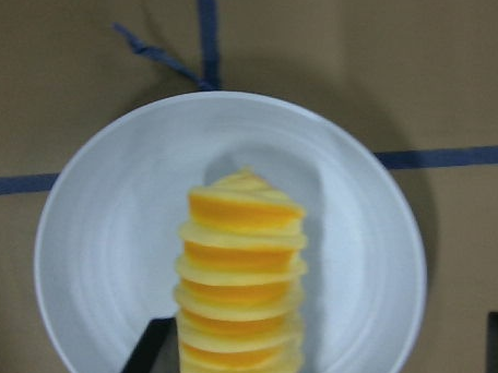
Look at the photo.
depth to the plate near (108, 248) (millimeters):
282
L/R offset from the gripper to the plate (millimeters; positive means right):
-114
